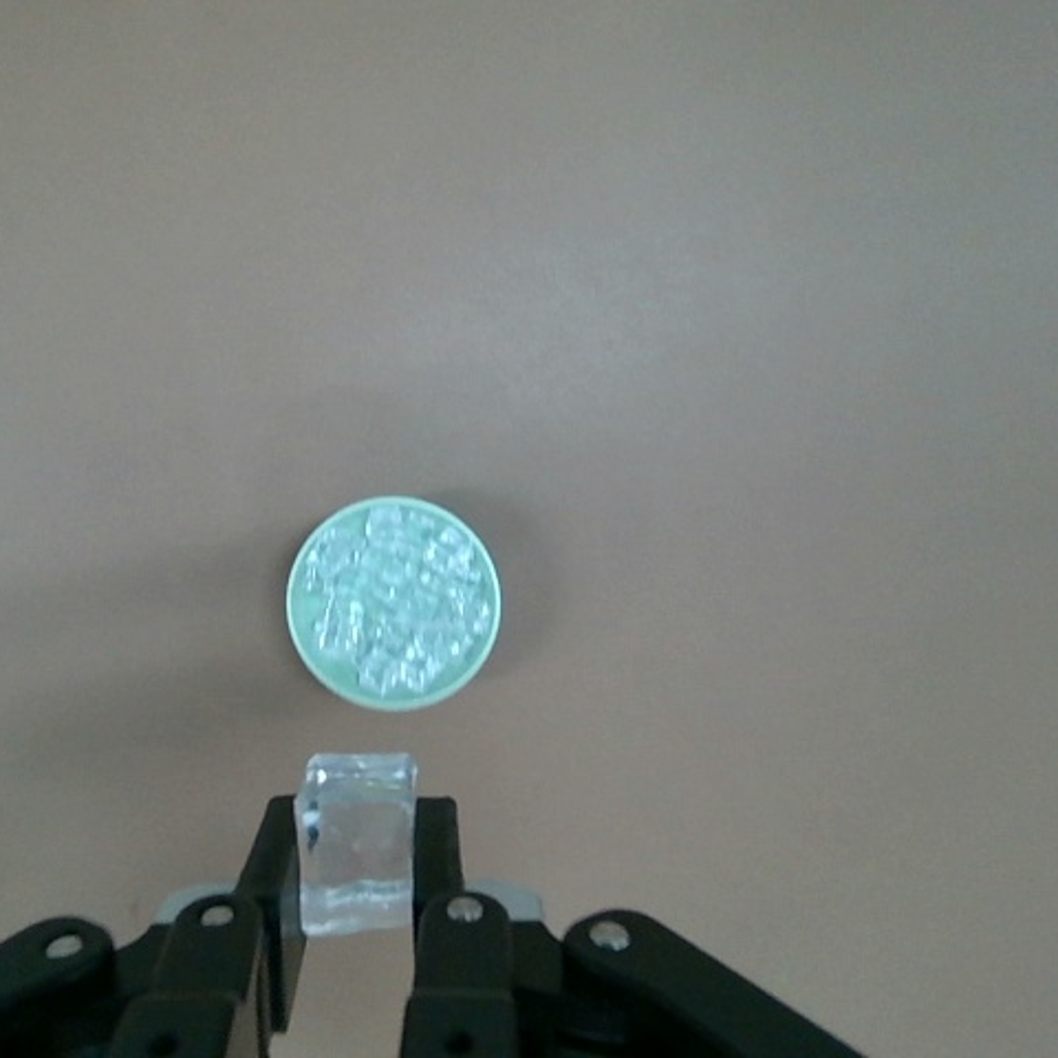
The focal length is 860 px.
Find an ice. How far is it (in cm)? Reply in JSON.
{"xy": [355, 805], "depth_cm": 15.1}
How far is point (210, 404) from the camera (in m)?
0.572
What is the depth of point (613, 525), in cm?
57.8
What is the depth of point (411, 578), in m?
0.549
